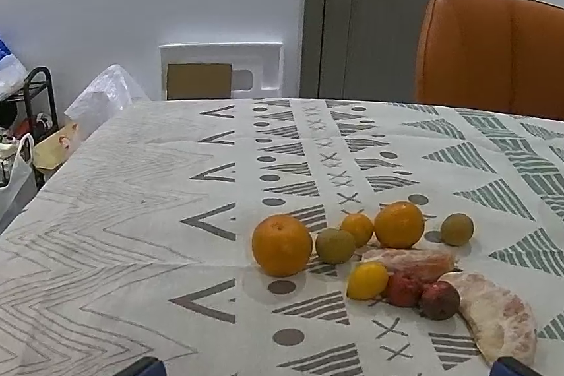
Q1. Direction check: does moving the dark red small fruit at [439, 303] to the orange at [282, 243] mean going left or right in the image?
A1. Left.

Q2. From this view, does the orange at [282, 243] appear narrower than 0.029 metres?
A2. No.

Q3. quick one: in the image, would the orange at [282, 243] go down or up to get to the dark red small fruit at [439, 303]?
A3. Down.

